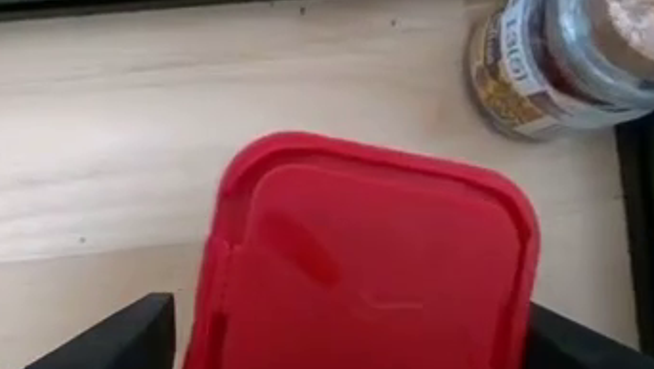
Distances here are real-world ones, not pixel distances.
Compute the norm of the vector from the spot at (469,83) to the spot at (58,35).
I get 112 mm.
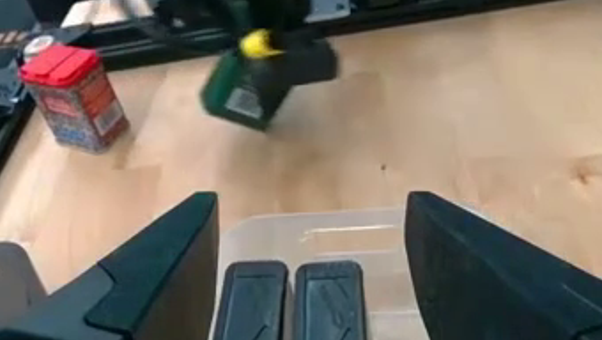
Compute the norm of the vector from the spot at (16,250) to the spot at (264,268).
I get 148 mm.
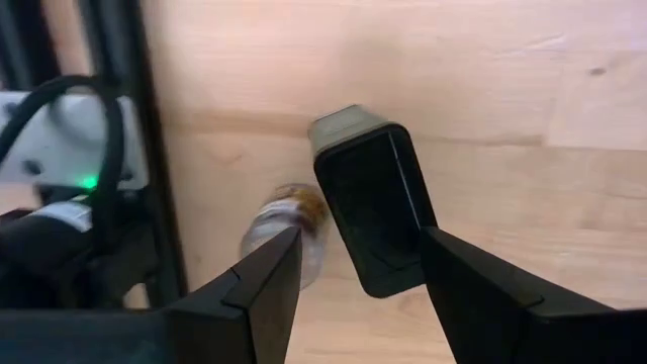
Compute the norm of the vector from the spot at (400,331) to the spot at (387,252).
I get 140 mm.
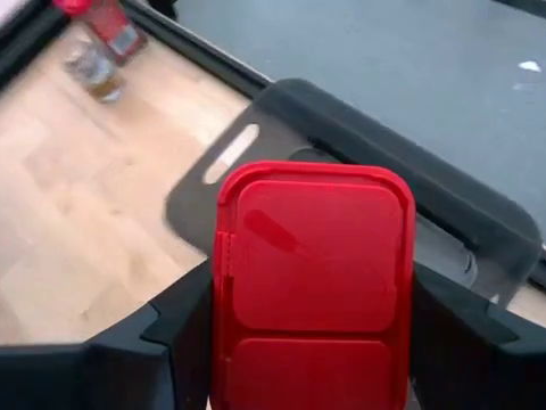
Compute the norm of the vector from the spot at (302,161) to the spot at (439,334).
I get 257 mm.
